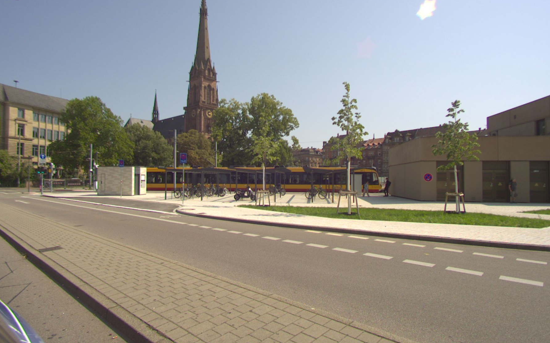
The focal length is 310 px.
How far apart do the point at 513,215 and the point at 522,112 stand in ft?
50.5

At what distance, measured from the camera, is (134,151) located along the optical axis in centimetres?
7633

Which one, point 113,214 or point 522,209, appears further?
point 522,209

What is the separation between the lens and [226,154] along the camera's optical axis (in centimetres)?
7112

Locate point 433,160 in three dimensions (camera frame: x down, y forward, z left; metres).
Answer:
(-0.73, 22.61, -11.27)

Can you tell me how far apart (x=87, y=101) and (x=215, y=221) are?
2897 inches

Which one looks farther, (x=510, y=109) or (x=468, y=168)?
(x=510, y=109)

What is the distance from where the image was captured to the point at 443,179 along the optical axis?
22623 millimetres

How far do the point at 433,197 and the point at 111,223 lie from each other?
20.6m

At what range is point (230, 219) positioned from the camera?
11813 mm

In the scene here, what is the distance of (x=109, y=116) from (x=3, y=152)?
994 inches

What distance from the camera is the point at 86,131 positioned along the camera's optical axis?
67433mm

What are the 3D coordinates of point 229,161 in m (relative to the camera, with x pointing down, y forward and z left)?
(-2.32, 70.50, 10.54)

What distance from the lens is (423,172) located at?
74.1 feet

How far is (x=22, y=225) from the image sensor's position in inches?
369

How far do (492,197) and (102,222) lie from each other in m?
24.4

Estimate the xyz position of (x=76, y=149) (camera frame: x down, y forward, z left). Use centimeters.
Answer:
(-495, 6992, 4599)

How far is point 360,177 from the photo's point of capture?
31315 mm

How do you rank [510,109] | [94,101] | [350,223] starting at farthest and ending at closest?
[94,101]
[510,109]
[350,223]

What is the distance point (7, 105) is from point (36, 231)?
8495cm

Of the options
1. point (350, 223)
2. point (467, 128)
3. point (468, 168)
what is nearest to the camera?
point (350, 223)

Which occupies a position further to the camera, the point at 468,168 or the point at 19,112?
the point at 19,112

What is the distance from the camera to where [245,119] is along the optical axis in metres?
73.7
